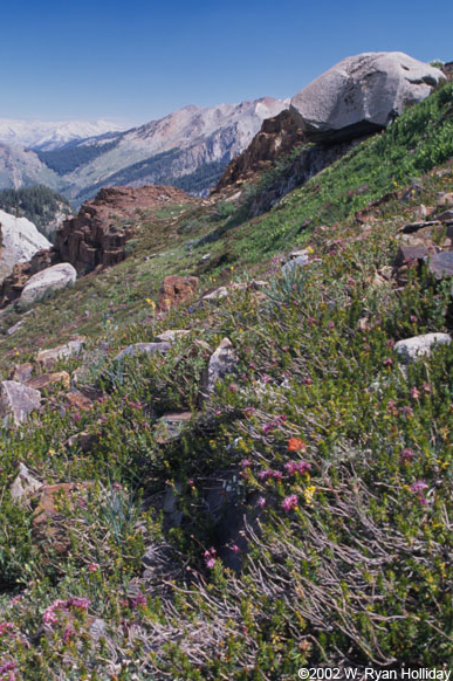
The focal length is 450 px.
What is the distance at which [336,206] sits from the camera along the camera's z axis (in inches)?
507

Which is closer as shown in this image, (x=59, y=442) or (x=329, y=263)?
(x=59, y=442)

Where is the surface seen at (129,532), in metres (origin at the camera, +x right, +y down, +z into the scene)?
(-0.71, 1.41, 3.30)

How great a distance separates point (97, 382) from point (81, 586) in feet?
10.3

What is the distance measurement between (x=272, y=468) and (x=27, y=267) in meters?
48.5

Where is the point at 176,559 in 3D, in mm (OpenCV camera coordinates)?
(-358, 1560, 3212)

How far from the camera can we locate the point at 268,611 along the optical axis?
7.86 feet

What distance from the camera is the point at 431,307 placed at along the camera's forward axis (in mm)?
4043

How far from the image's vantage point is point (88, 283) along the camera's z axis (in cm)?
3066

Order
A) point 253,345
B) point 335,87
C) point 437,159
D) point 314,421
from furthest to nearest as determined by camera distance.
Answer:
point 335,87, point 437,159, point 253,345, point 314,421

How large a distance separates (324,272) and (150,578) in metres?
3.83

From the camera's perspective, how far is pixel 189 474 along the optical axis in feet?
12.7

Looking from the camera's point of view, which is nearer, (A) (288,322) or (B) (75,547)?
(B) (75,547)

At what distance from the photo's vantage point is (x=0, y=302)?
140 ft

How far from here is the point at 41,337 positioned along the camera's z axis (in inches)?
863

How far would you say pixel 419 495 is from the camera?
2370 millimetres

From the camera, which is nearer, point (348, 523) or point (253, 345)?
point (348, 523)

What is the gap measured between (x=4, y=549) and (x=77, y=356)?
4754mm

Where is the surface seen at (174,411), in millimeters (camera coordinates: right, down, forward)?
(-534, 734, 4687)

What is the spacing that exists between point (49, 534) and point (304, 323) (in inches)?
114

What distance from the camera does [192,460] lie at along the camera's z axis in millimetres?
3940

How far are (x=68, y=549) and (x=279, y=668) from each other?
1838mm

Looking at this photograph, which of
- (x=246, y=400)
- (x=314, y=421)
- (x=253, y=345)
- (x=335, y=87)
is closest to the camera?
(x=314, y=421)
